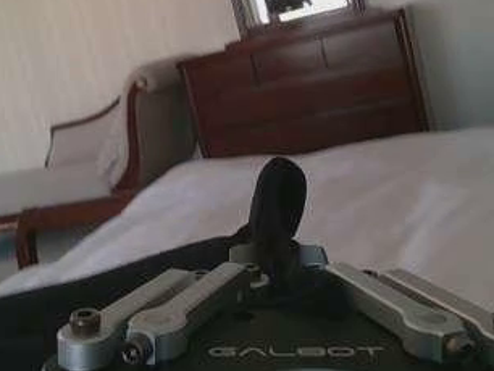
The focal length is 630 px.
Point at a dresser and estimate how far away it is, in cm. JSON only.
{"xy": [320, 86], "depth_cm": 303.8}
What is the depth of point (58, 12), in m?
3.970
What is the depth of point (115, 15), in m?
3.848
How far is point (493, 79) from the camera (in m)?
3.240
